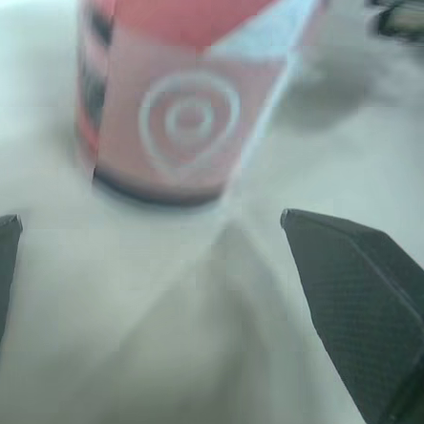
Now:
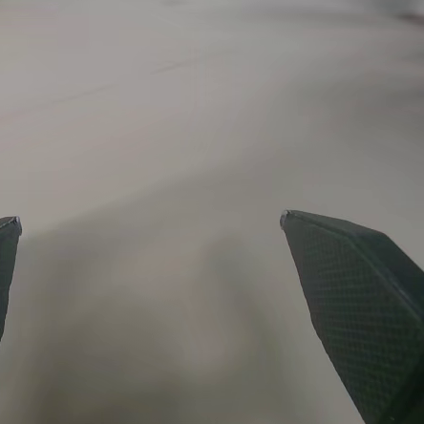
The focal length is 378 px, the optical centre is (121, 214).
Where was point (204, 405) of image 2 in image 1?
[78, 289]
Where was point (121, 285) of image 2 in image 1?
out of view
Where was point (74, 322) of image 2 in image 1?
out of view
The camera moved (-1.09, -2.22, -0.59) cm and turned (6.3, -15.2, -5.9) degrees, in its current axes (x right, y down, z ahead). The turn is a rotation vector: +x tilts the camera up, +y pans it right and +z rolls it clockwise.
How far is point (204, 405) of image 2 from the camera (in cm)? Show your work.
Same point in image 1: (78, 289)
Lens distortion: small
Without the rotation = (78, 289) rotated by (-6.3, 15.2, 5.9) degrees = (169, 334)
Parallax in y = 334 - 405 = -71 px
Pixels from centre = 334 - 214 = 120 px
Depth = (focal length * move down - pixels from centre * move ahead) / parallax = (378 * (-2.22) - 120 * (-0.59)) / (-71) = (-839.16 - (-70.8)) / (-71) = -768.36 / (-71) = 10.8 cm
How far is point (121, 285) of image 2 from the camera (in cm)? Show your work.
Same point in image 1: out of view, so can't triangulate
Estimated depth ~ 13.8 cm
